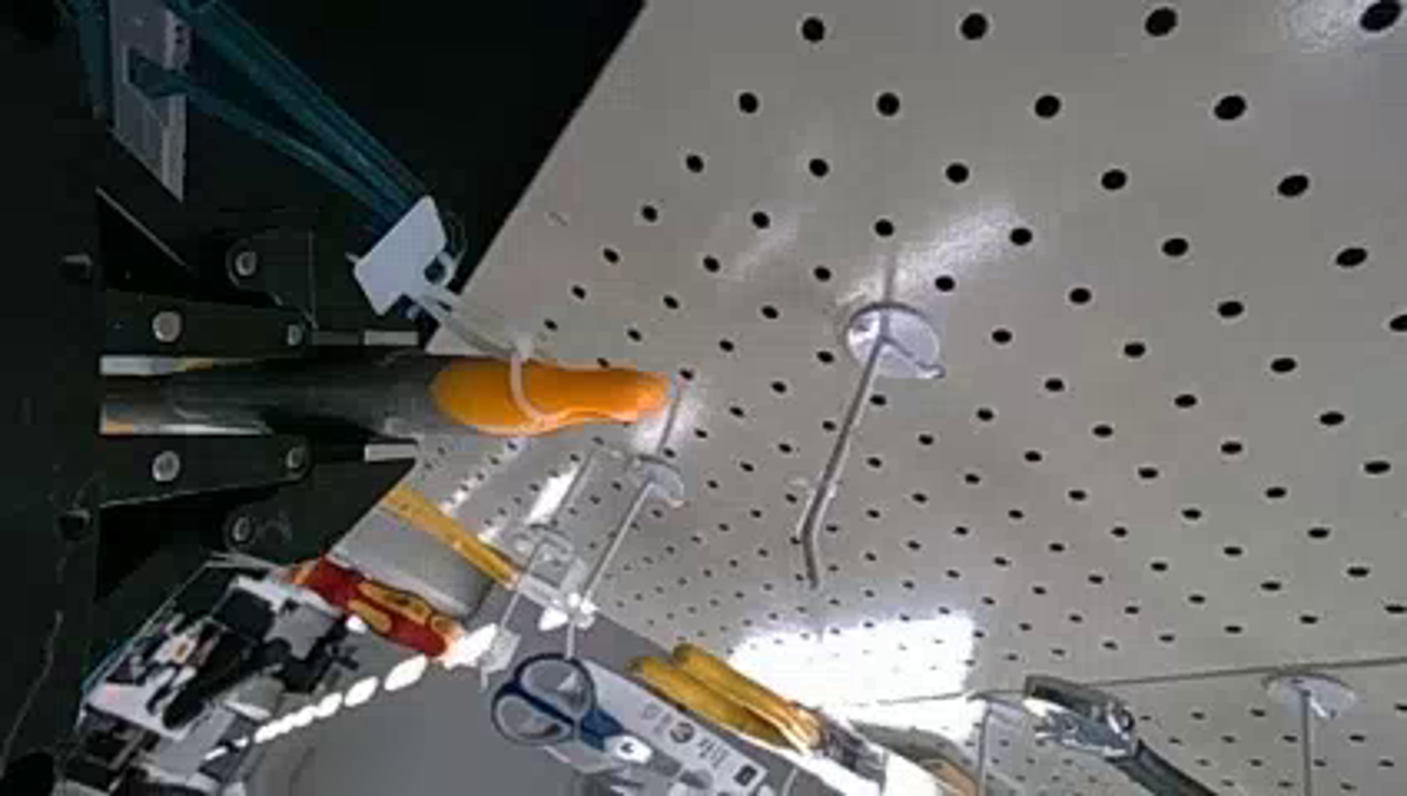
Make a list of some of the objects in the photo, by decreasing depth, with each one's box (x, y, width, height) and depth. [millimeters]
1. blue scissors: [491, 653, 136, 100], 489 mm
2. metal pegboard hook: [969, 690, 56, 106], 465 mm
3. white pegboard: [992, 667, 415, 126], 391 mm
4. metal pegboard hook: [567, 454, 117, 203], 384 mm
5. yellow handled pliers: [630, 643, 193, 110], 340 mm
6. metal pegboard hook: [1264, 670, 93, 126], 335 mm
7. metal pegboard hook: [796, 302, 146, 288], 258 mm
8. white pegboard: [468, 0, 939, 703], 205 mm

